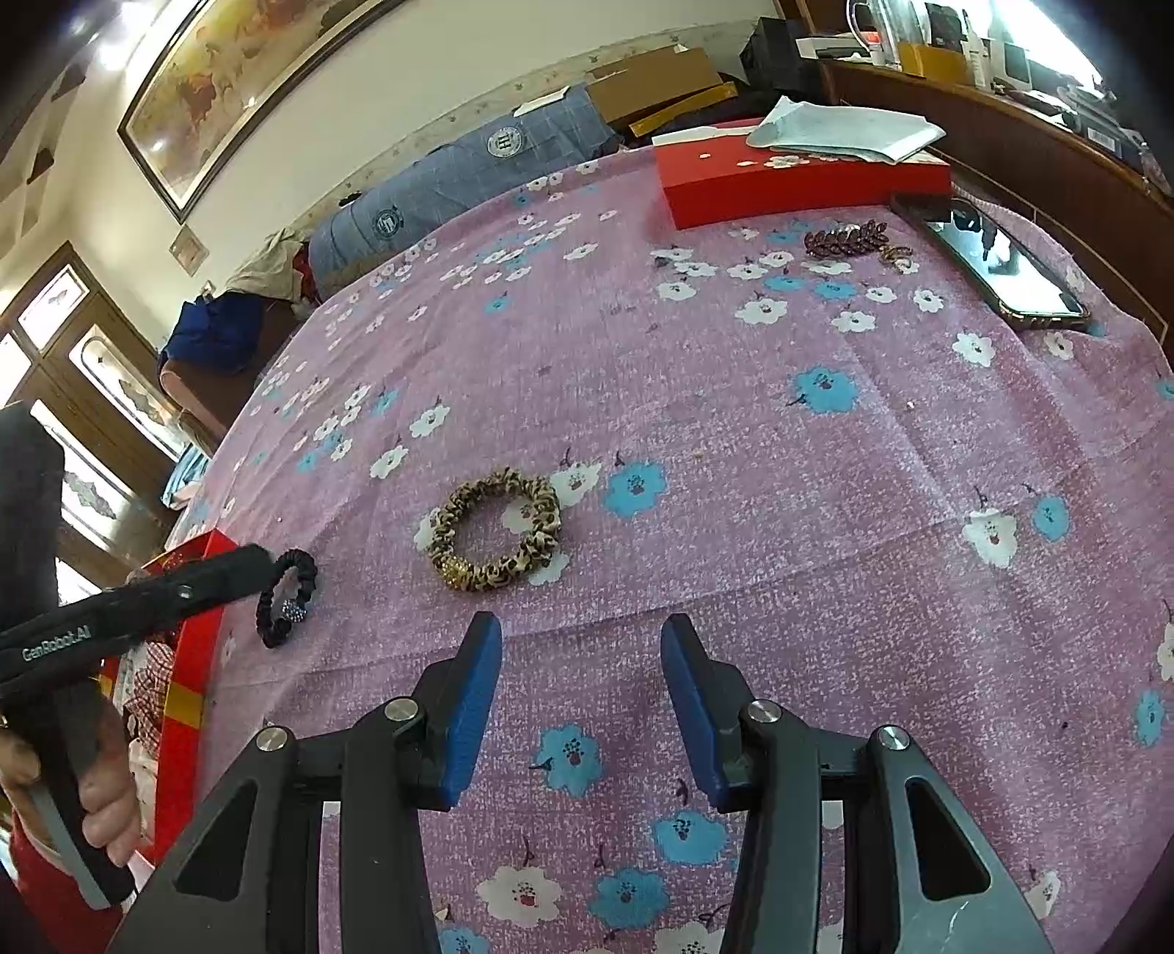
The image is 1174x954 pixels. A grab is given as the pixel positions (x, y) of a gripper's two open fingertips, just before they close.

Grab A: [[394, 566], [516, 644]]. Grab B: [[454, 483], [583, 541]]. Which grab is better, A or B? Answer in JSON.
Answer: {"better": "B", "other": "misses"}

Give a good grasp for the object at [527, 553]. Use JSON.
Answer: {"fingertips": [[441, 494], [570, 573]]}

